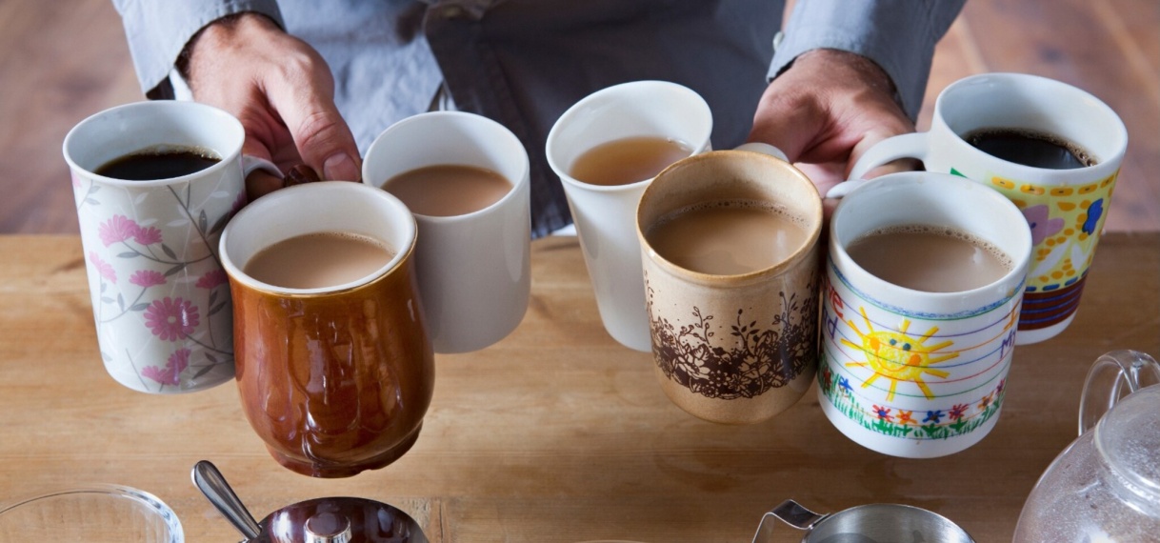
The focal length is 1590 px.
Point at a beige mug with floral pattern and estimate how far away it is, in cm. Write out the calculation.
Location: (732, 289)
Opposite edges: (728, 152), (737, 421)
Apparent span = sqrt((737 - 728)^2 + (421 - 152)^2) = 269 px
Real span: about 11.2 cm
Distance from the camera = focal length * real span / apparent span = 1590 * 11.2 / 269 = 66.2 cm
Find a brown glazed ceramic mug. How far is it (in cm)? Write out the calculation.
Location: (330, 334)
Opposite edges: (311, 184), (346, 475)
Apparent span = sqrt((346 - 311)^2 + (475 - 184)^2) = 293 px
Real span: about 12.1 cm
Distance from the camera = focal length * real span / apparent span = 1590 * 12.1 / 293 = 65.7 cm
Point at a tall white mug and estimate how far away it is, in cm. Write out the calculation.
Location: (621, 200)
Opposite edges: (610, 334), (632, 81)
Apparent span = sqrt((632 - 610)^2 + (334 - 81)^2) = 254 px
Real span: about 11.6 cm
Distance from the camera = focal length * real span / apparent span = 1590 * 11.6 / 254 = 72.6 cm
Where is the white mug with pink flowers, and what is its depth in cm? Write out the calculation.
Location: (159, 240)
Opposite edges: (150, 104), (169, 392)
Apparent span = sqrt((169 - 150)^2 + (392 - 104)^2) = 289 px
Real span: about 12.2 cm
Distance from the camera = focal length * real span / apparent span = 1590 * 12.2 / 289 = 67.1 cm
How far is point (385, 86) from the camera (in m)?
0.95
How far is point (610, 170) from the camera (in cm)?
74.7
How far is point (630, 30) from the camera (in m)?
0.96
